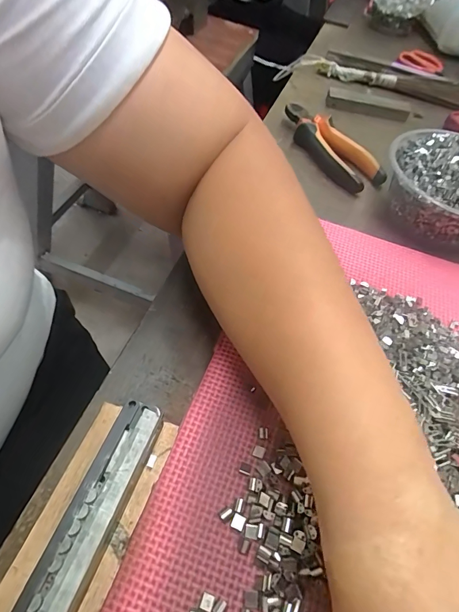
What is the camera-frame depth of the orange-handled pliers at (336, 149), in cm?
41.8
